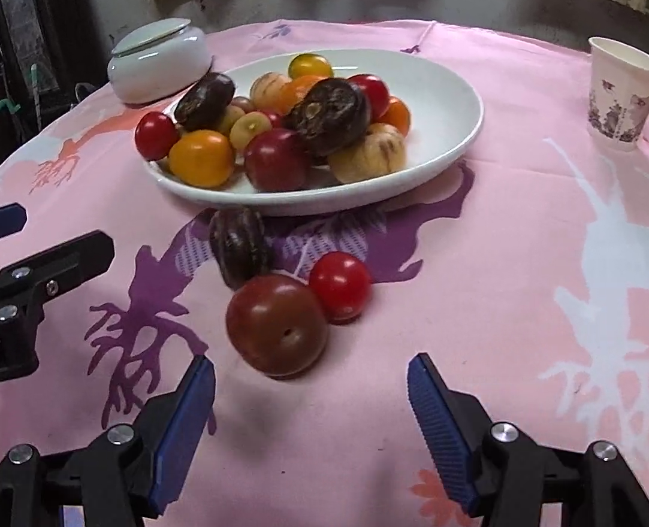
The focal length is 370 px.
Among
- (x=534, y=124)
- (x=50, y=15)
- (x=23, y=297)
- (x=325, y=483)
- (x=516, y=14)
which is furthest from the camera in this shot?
(x=50, y=15)

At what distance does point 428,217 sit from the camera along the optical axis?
0.199 metres

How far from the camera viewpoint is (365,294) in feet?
0.506

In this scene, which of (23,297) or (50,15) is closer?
(23,297)

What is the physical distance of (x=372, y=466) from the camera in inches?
4.75

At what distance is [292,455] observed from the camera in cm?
12.6

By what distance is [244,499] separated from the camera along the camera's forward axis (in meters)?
0.116

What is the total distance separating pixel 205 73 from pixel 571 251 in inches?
17.36

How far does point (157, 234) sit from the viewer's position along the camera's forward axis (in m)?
0.215

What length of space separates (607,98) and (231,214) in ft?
0.968

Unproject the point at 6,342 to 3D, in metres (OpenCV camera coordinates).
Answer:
(-0.085, 0.021, 0.070)

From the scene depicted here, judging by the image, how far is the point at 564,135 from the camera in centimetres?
24.3

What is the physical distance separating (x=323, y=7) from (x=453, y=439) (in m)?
1.069

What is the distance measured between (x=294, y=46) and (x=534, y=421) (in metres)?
0.477

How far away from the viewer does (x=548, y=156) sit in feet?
0.749

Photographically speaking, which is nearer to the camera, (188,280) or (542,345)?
(542,345)

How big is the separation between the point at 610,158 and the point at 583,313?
16.3 cm

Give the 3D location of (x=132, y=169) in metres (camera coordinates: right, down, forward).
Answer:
(-0.162, -0.080, 0.274)

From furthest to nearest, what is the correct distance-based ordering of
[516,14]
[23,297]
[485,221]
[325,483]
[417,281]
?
[516,14] → [485,221] → [417,281] → [325,483] → [23,297]

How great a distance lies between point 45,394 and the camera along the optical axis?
0.149 m

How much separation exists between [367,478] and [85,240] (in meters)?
0.141

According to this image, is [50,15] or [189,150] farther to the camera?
[50,15]

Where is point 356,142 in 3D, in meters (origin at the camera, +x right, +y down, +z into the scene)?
(0.017, -0.063, 0.186)
